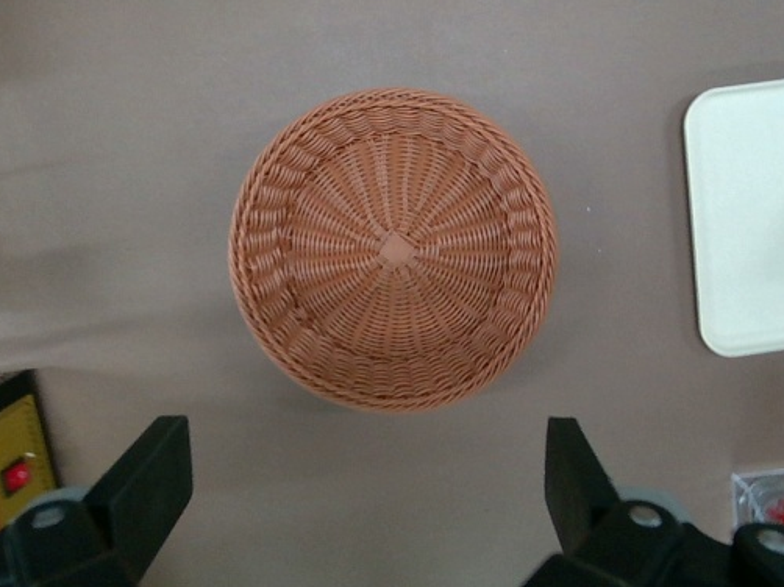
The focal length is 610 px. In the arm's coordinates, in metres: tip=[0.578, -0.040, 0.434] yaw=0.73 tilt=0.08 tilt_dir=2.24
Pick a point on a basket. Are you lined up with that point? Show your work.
Basket: at (392, 249)
Going straight down, the gripper lands at: (401, 249)
Error right in the image ≈ -0.009 m
Error up in the image ≈ 0.001 m
Image right, in the arm's axes = (cos(yaw), sin(yaw)) = (cos(0.73), sin(0.73)) = (0.745, 0.667)
Image up, in the arm's axes = (-sin(yaw), cos(yaw)) = (-0.667, 0.745)
Move = error right * image right + error up * image up = -0.009 * (0.745, 0.667) + 0.001 * (-0.667, 0.745) = (-0.007, -0.005) m
New position = tip + move = (0.578, -0.040) + (-0.007, -0.005) = (0.571, -0.045) m
Length of the move = sqrt((-0.007)^2 + (-0.005)^2) = 0.009 m
Lined up (within 0.02 m)? 0.009 < 0.02, so yes
